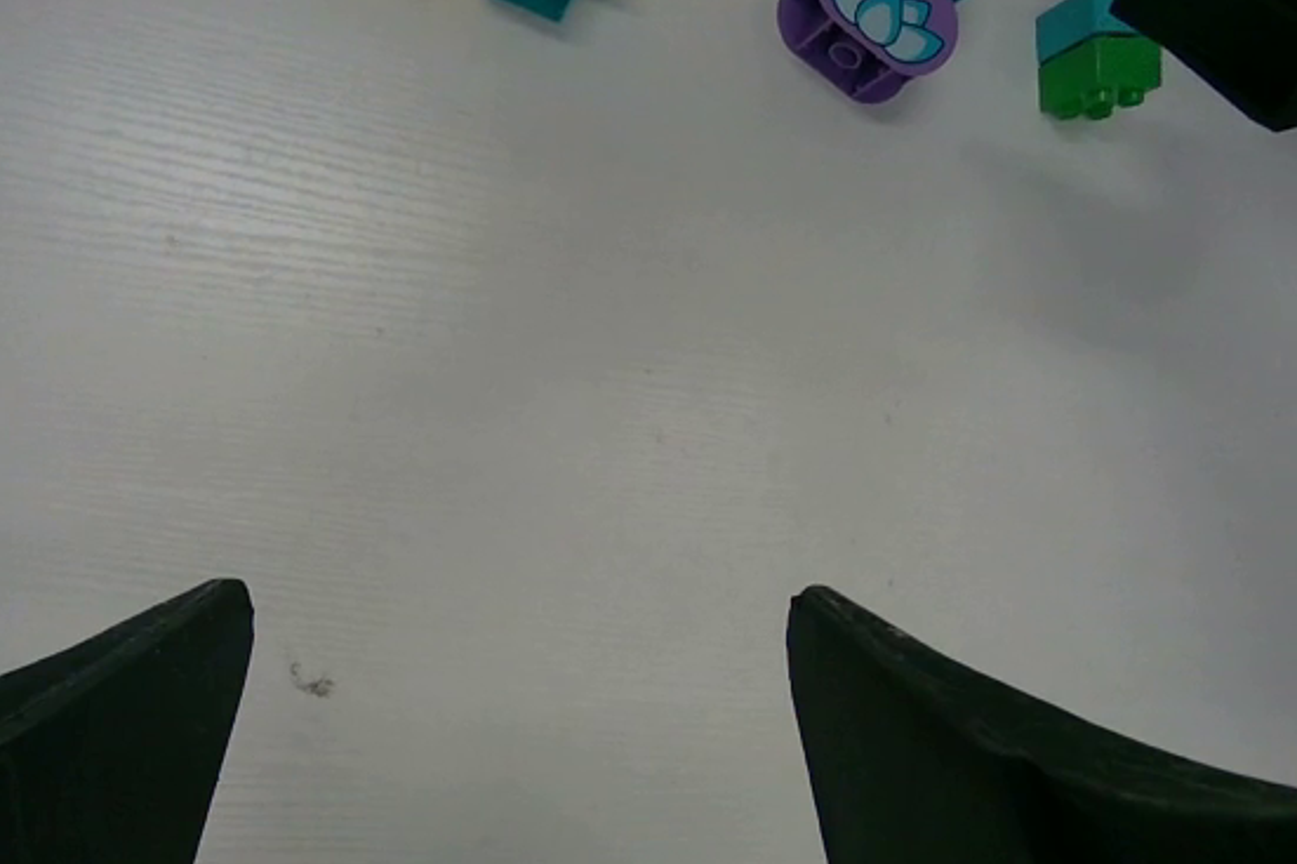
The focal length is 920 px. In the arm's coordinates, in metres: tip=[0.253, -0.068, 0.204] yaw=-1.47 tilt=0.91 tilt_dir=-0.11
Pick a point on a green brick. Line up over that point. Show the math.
Green brick: at (1107, 71)
Going straight down, the gripper lands at: (399, 542)
Offset right in the picture ≈ 0.271 m
Offset up in the picture ≈ 0.186 m
Picture right, in the arm's axes = (cos(yaw), sin(yaw)) = (cos(-1.47), sin(-1.47)) = (0.101, -0.995)
Picture up, in the arm's axes = (-sin(yaw), cos(yaw)) = (0.995, 0.101)
Move = offset right × picture right + offset up × picture up = 0.271 × (0.101, -0.995) + 0.186 × (0.995, 0.101) = (0.212, -0.251) m
Target = tip + move = (0.253, -0.068) + (0.212, -0.251) = (0.465, -0.319) m
Distance to move = √(0.212² + (-0.251)²) = 0.329 m
Lined up to begin with (within 0.02 m)? 0.329 ≥ 0.02, so no
